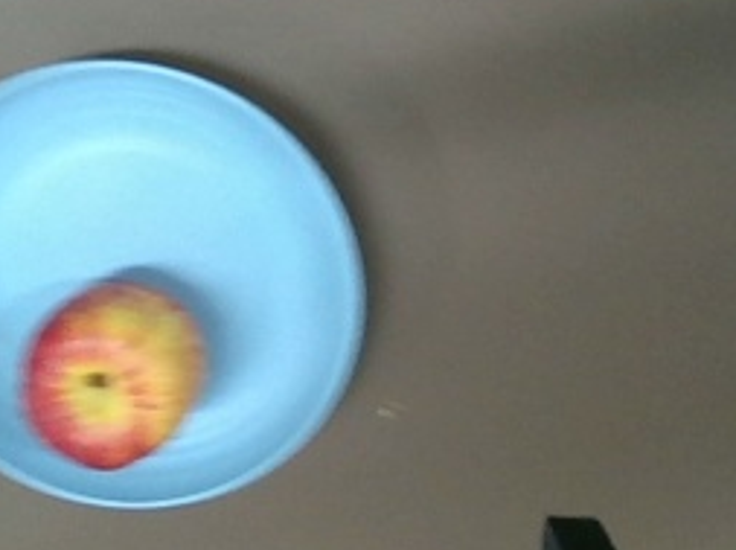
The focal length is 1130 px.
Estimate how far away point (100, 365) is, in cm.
43.6
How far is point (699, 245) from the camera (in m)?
0.472
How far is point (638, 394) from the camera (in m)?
0.491
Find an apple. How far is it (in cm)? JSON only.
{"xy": [114, 371], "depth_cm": 43.5}
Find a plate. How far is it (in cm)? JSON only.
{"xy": [74, 187], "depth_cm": 47.8}
